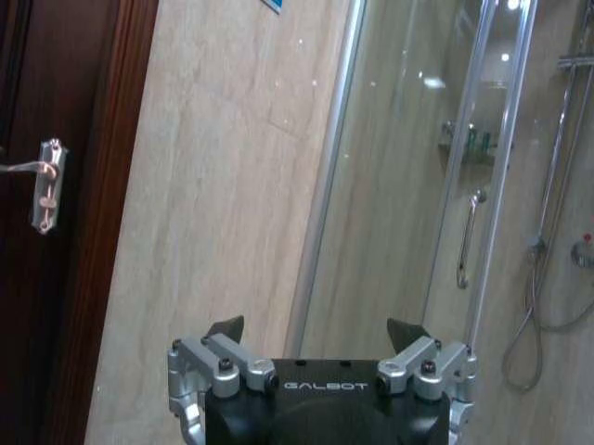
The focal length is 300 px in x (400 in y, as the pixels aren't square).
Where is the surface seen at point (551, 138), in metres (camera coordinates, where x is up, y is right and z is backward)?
(0.264, 1.005, -1.218)

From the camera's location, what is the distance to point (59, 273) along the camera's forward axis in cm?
60.8

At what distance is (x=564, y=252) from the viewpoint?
3.729 feet

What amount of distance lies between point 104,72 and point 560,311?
1.514m

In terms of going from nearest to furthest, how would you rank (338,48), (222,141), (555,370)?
(222,141), (338,48), (555,370)

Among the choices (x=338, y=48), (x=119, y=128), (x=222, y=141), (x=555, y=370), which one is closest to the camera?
(x=119, y=128)

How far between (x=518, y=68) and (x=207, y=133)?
648mm

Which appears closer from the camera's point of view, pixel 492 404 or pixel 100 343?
pixel 100 343

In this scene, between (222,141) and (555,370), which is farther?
(555,370)

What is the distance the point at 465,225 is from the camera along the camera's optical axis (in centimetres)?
60.0

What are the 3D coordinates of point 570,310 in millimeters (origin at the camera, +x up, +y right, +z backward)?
(-230, 973, -1098)

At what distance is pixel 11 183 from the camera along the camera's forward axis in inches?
22.05

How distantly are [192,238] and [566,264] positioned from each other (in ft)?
4.317

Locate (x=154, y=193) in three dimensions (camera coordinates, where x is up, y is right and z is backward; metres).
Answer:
(0.051, -0.311, -0.634)

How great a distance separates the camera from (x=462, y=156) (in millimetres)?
627

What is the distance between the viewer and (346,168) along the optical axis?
85.9 centimetres

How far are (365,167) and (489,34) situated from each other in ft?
1.113

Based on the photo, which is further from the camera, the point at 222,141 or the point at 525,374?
the point at 525,374

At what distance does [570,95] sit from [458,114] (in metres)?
0.924

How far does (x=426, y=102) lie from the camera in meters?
0.710

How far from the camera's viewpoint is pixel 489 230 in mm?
589

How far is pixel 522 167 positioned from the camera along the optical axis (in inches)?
50.67

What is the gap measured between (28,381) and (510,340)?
1524mm
